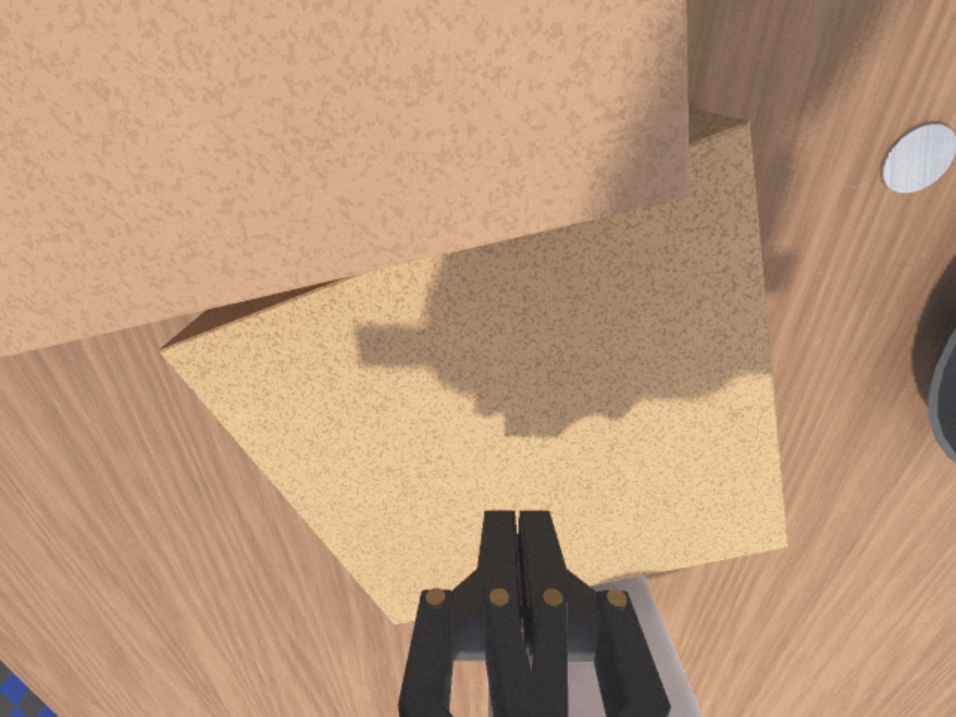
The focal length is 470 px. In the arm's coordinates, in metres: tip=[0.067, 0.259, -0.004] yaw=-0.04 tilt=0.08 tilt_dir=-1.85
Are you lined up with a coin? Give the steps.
Coin: pixel (917, 157)
Going straight down, the gripper lands at: (512, 445)
Offset right in the picture ≈ 0.128 m
Offset up in the picture ≈ 0.095 m
Picture right, in the arm's axes = (cos(yaw), sin(yaw)) = (cos(-0.04), sin(-0.04)) = (0.999, -0.040)
Picture up, in the arm's axes = (-sin(yaw), cos(yaw)) = (0.040, 0.999)
Move = offset right * picture right + offset up * picture up = 0.128 * (0.999, -0.040) + 0.095 * (0.040, 0.999) = (0.132, 0.090) m
Goal = tip + move = (0.067, 0.259) + (0.132, 0.090) = (0.199, 0.349) m
Length of the move = sqrt(0.132^2 + 0.090^2) = 0.160 m
Lined up (within 0.02 m)? 0.160 >= 0.02, so no
